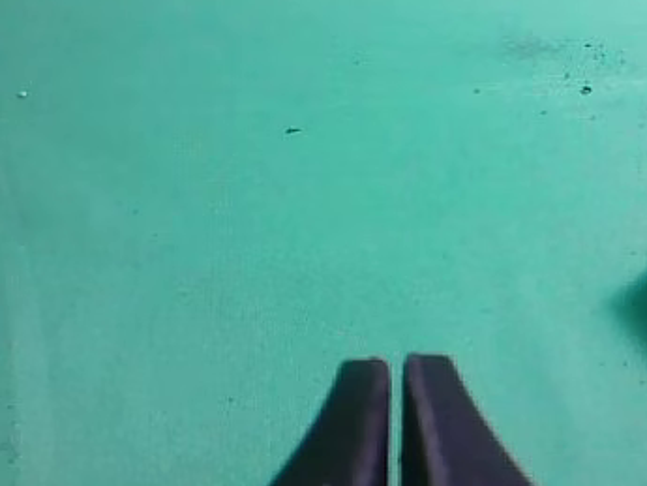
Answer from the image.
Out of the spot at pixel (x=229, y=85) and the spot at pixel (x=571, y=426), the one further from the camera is the spot at pixel (x=229, y=85).
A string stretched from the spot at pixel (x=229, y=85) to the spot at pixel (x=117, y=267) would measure 115 millimeters.
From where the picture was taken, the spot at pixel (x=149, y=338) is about 306 millimeters away.
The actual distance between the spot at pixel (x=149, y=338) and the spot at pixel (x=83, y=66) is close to 173 millimeters.
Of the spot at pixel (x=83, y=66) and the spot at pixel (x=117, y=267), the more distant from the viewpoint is the spot at pixel (x=83, y=66).
